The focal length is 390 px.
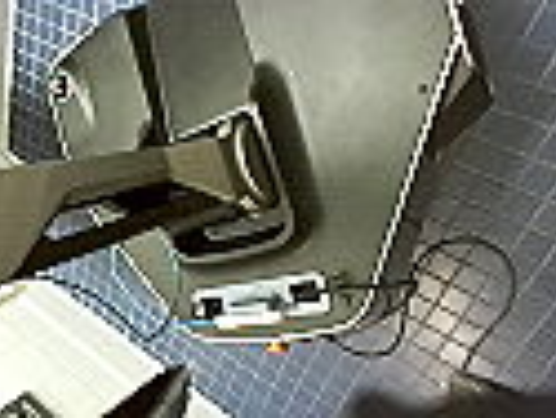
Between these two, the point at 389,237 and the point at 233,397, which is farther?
the point at 233,397

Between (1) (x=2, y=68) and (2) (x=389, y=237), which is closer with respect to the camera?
(2) (x=389, y=237)

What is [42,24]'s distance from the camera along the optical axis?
100.8 cm

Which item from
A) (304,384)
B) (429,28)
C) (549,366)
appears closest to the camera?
(429,28)

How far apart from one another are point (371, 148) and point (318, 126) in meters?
0.07

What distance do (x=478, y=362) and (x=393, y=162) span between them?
564 millimetres

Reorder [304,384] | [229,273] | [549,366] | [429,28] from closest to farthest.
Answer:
[429,28] → [229,273] → [549,366] → [304,384]

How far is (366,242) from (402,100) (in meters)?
0.17

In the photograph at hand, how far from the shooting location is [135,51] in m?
0.60

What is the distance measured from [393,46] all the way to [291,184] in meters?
0.20

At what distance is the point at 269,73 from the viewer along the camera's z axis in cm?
49.8

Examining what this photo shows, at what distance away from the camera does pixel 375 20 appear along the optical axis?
0.43 m

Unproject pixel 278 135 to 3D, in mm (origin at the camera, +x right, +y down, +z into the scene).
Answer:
(-1, -95, 505)

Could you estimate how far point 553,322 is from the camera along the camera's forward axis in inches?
28.59

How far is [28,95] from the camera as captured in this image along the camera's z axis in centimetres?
110.1

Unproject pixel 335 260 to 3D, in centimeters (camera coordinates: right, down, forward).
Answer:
(7.4, 6.6, 50.8)

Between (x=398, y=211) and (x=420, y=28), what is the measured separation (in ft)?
0.64

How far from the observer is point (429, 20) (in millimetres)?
414

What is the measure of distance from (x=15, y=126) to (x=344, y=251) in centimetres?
116.3

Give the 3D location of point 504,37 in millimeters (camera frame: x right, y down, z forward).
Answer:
(353, -267, 635)

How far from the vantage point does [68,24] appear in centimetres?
97.6

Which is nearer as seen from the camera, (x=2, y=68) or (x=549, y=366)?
(x=549, y=366)

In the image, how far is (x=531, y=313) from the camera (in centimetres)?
73.6
